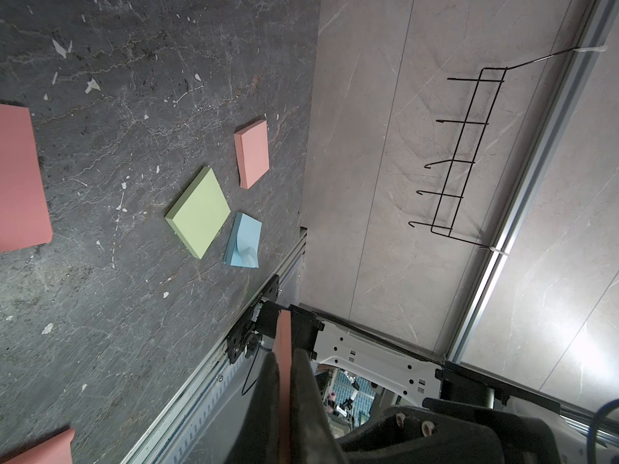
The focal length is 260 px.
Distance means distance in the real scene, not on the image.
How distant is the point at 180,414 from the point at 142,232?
0.914 feet

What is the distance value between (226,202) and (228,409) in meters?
0.41

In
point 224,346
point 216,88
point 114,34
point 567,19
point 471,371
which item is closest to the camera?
point 114,34

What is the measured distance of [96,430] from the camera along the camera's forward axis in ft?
0.77

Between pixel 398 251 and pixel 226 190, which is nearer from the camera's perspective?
pixel 226 190

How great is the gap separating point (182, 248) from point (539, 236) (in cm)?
72.5

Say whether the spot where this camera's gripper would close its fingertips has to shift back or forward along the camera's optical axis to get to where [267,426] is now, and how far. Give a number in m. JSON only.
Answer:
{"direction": "back", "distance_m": 0.032}

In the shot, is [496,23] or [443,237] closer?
[496,23]

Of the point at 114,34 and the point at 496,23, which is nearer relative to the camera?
the point at 114,34

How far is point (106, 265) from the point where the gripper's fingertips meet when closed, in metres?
0.20

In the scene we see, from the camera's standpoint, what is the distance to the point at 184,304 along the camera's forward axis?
12.58 inches

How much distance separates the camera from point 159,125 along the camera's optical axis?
22.4 cm

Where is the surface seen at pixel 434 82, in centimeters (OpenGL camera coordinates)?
(26.4, 30.1, -57.3)

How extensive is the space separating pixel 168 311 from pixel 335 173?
536 mm

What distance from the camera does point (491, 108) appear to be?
0.56 metres

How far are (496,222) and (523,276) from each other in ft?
0.46

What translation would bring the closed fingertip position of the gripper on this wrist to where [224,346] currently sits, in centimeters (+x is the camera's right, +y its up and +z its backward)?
(-14.2, -14.1, -35.6)

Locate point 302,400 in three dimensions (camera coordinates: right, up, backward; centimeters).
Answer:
(-0.2, -4.3, -7.3)

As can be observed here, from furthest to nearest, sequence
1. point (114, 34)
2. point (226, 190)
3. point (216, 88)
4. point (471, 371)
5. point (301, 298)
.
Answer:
point (301, 298), point (471, 371), point (226, 190), point (216, 88), point (114, 34)

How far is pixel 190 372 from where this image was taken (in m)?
0.37

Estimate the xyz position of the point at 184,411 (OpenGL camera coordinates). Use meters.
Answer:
(-0.183, -0.245, -0.372)

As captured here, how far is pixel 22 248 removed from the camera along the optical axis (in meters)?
0.15

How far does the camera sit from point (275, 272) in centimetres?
62.2

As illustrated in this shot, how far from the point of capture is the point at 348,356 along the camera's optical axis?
0.44m

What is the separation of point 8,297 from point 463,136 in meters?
0.72

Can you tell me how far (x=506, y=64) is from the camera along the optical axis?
52.7 cm

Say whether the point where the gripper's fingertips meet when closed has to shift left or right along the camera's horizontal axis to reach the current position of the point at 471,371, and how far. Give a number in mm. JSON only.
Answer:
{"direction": "right", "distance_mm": 232}
